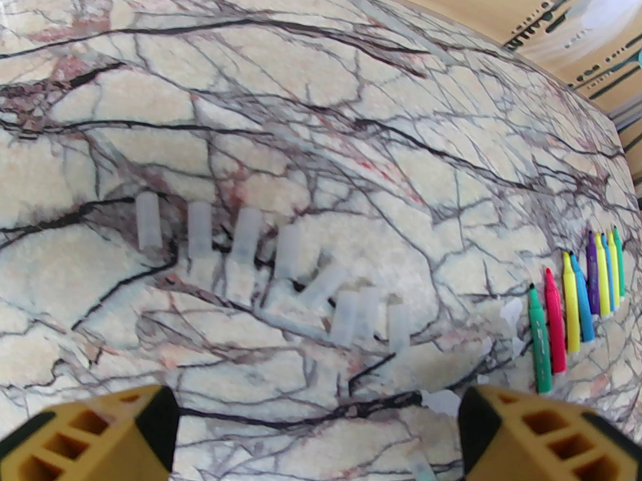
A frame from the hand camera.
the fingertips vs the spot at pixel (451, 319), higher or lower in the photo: Lower
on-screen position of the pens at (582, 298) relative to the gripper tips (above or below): Above
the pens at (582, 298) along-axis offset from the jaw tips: 7.6 in
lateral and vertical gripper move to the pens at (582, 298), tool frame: Right by 12.9 in / down by 5.9 in
